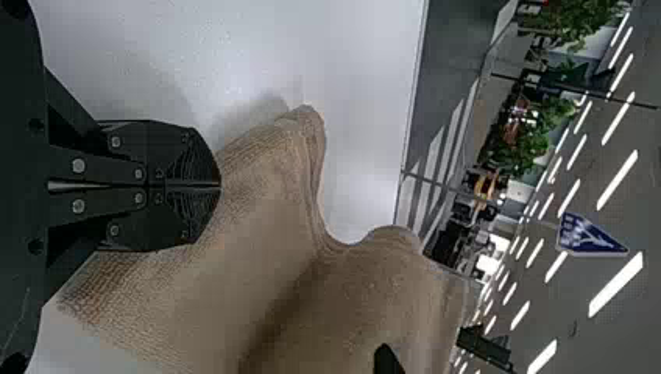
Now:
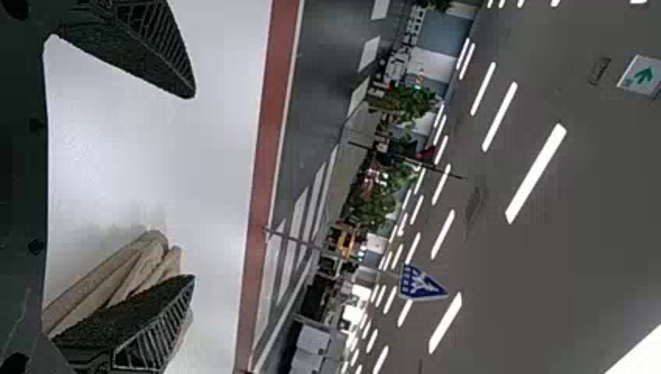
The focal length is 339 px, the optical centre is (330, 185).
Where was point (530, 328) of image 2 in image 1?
out of view
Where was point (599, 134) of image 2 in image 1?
out of view
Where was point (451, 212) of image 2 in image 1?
[632, 154]
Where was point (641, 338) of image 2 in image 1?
out of view
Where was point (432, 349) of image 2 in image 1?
[592, 313]
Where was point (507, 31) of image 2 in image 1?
out of view
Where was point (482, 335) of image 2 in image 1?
out of view
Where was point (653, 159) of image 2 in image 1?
out of view
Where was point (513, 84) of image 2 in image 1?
out of view
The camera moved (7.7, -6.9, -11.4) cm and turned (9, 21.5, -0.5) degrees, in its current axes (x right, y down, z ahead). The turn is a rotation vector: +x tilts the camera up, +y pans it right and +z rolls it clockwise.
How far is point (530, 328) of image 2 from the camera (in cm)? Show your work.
In image 1: out of view, so can't triangulate
Estimated depth: about 300.6 cm
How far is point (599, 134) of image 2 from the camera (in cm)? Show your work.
In image 1: out of view, so can't triangulate
Estimated depth: about 291.5 cm
